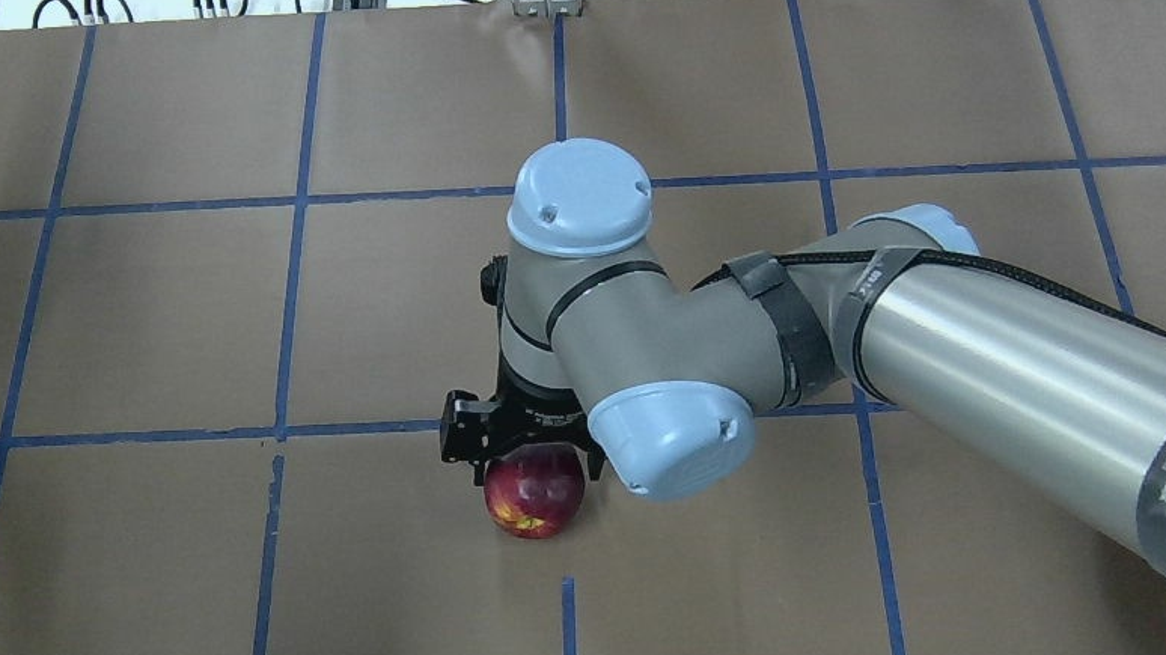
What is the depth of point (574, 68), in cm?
103.8
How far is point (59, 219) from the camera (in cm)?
99.6
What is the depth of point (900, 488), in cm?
84.1
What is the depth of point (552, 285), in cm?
57.2
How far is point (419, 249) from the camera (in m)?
0.960
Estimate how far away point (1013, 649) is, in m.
0.786
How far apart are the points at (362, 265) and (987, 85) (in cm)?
61.3
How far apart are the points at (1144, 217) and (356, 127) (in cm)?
73.4
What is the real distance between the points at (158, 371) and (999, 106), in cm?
81.1
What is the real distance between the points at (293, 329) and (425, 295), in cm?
12.2
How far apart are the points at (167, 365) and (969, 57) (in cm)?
81.0
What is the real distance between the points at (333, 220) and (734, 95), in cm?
40.2
